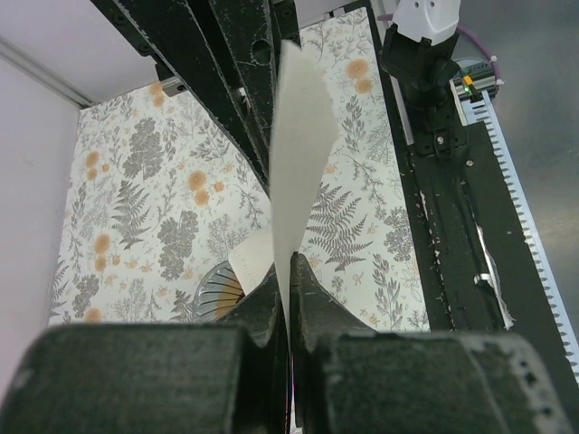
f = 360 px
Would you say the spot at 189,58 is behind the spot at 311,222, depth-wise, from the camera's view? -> No.
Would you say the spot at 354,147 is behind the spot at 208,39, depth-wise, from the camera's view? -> Yes.
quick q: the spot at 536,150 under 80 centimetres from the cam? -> Yes.
